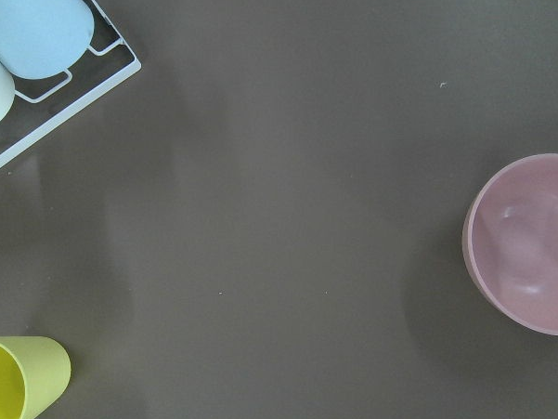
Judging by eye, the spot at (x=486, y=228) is 14.6 inches from the camera.
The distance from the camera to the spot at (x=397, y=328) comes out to 14.2 inches.
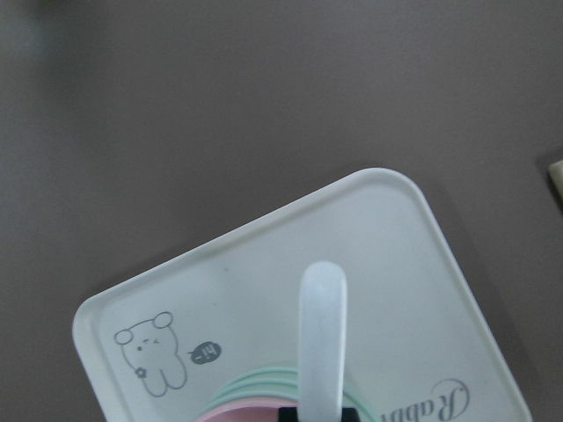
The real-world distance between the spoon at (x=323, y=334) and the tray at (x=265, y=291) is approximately 4.7 inches.
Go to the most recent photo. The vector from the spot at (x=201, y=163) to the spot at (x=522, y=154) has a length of 9.0 inches.
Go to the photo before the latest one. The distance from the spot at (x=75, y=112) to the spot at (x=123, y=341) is 8.3 inches.
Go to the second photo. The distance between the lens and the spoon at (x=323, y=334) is 7.6 inches.
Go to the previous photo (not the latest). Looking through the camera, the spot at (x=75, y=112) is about 15.7 inches away.
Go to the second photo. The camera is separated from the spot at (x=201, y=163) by 12.6 inches.
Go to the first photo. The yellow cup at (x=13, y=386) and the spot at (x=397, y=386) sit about 12.4 inches from each other.
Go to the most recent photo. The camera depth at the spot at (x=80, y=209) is 13.7 inches.
